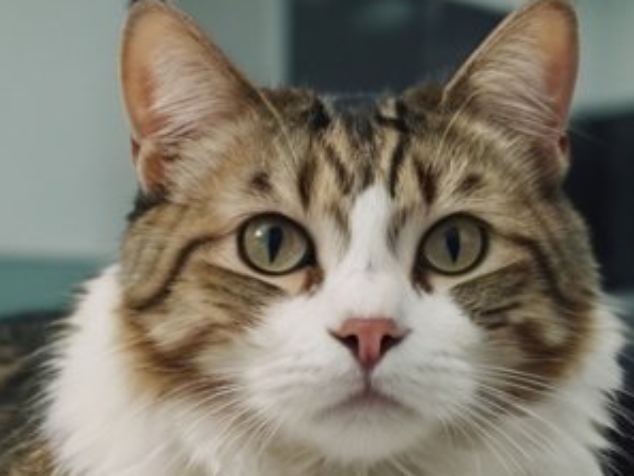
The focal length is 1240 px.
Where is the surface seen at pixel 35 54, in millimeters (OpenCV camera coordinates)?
(-847, -553, 3692)

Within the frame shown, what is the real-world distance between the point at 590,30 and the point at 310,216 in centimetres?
519

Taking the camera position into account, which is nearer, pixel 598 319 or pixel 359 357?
pixel 359 357

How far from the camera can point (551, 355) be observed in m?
0.81

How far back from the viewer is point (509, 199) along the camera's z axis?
82cm

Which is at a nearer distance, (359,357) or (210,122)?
(359,357)

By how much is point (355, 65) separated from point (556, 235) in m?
3.25

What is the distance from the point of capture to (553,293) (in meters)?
0.82

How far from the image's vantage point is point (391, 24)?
4.18 m

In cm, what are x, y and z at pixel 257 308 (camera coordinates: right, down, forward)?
(-4, 4, 76)

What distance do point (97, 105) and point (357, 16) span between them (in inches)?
34.5

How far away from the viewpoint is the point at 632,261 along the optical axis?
4.93 metres

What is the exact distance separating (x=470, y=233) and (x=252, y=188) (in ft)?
0.46

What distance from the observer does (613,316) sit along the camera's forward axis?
0.89 meters

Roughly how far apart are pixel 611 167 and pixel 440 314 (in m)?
4.39

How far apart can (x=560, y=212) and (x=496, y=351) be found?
5.7 inches

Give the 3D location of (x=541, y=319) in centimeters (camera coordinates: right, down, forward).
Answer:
(14, 5, 80)

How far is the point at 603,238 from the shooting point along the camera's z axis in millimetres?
4963

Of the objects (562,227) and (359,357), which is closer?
(359,357)

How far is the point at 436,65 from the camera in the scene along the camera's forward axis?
4.38 meters

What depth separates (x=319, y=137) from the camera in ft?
2.65
